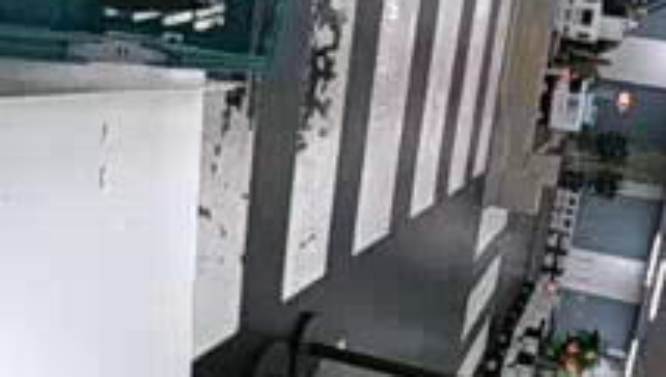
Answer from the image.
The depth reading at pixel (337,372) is 339 centimetres.
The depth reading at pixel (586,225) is 1365 centimetres.
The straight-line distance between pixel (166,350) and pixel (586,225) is 1405 centimetres.
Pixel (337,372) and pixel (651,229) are 1165 centimetres apart.
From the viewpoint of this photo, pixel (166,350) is 75 centimetres away.
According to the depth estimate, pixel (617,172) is 1312 centimetres from the camera.
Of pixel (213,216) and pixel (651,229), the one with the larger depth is pixel (651,229).
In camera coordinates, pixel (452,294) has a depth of 607 centimetres.
